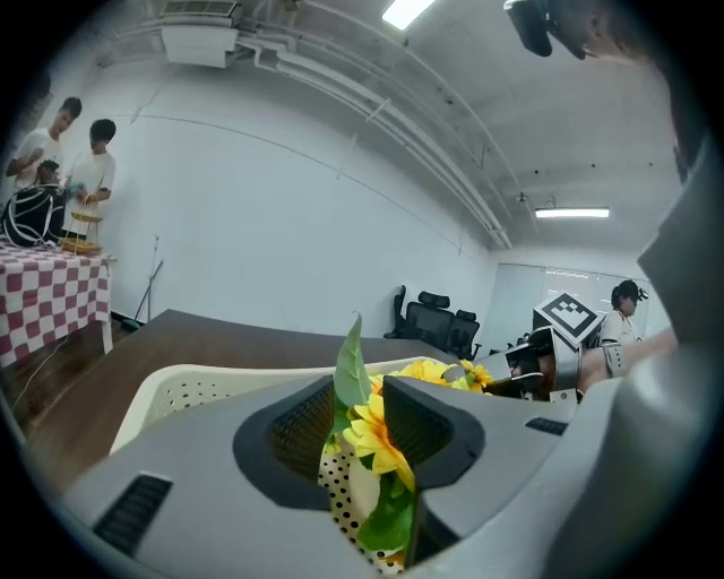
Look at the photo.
The scene depth at the surface at x=427, y=217 is 2.28 meters.
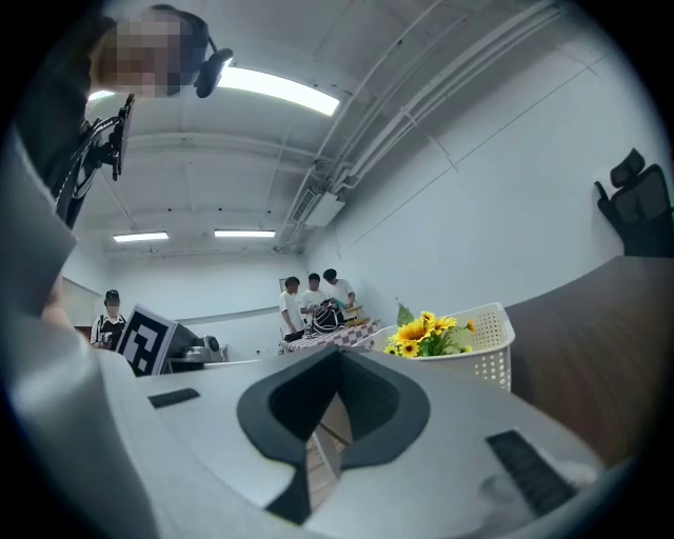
The scene depth at the flowers at x=423, y=333 is 0.29 meters.
